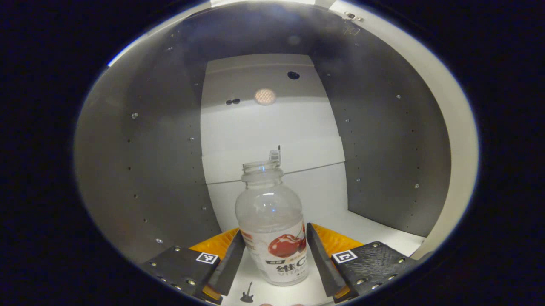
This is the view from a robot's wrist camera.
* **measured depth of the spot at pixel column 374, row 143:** 0.218 m.
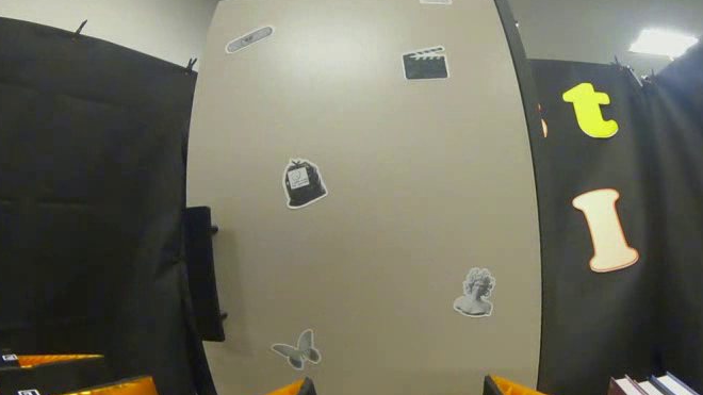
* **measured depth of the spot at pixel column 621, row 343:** 0.627 m.
